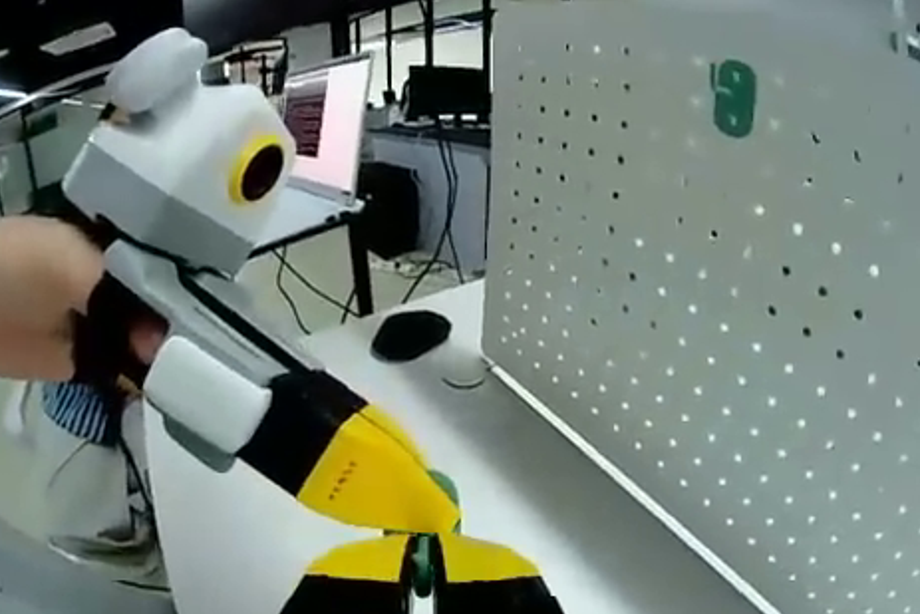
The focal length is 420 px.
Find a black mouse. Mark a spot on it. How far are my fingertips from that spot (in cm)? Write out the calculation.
Where the fingertips would meet: at (451, 508), depth: about 12.8 cm
Black mouse: at (412, 334), depth: about 51.1 cm
Forward = object depth - fingertip depth = 51.1 - 12.8 = 38.3 cm
Right of the fingertips: about -1.7 cm
Down from the fingertips: about -5.9 cm
Total distance = sqrt(forward^2 + right^2 + down^2) = sqrt(38.3^2 + (-1.7)^2 + (-5.9)^2) = 38.8 cm
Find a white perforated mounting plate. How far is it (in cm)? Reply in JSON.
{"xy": [773, 316], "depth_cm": 17.8}
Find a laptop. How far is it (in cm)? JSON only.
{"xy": [322, 98], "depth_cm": 62.7}
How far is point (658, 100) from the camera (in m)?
0.20
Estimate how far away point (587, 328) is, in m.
0.32
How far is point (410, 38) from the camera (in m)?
3.92
